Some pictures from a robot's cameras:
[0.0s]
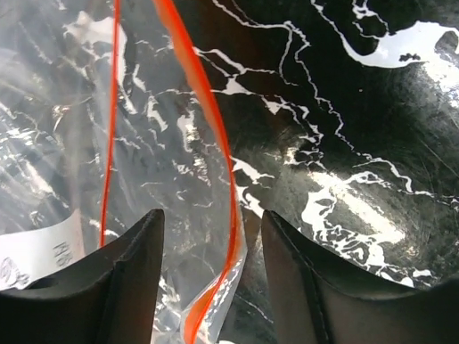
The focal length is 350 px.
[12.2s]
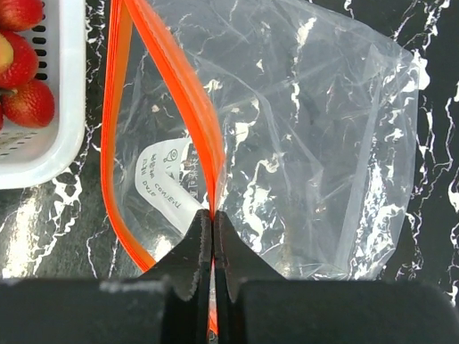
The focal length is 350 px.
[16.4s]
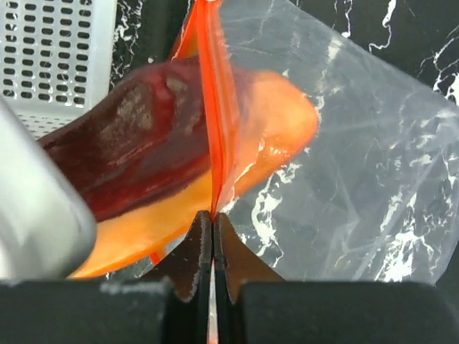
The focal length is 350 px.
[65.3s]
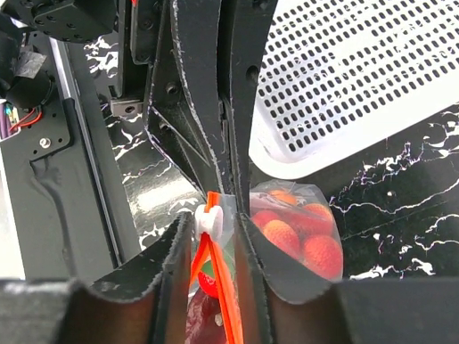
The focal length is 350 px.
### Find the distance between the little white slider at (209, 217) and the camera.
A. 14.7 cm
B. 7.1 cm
A

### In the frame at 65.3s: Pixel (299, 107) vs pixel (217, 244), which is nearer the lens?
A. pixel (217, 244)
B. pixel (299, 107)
A

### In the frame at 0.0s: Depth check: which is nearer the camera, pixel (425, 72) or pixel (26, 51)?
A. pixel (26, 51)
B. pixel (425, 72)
B

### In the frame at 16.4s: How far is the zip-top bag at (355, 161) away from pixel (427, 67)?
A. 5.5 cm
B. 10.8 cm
B

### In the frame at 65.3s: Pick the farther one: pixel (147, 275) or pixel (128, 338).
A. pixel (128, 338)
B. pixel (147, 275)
B

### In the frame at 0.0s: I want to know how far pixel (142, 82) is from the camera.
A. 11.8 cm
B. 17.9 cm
B

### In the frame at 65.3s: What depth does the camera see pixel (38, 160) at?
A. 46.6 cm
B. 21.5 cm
A

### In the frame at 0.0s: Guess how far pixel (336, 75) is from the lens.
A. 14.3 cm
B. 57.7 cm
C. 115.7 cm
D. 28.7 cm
A

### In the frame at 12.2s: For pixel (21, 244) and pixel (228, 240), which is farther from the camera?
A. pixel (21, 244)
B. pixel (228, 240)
A

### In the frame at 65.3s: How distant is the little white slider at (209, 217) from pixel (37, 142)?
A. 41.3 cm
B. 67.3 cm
A

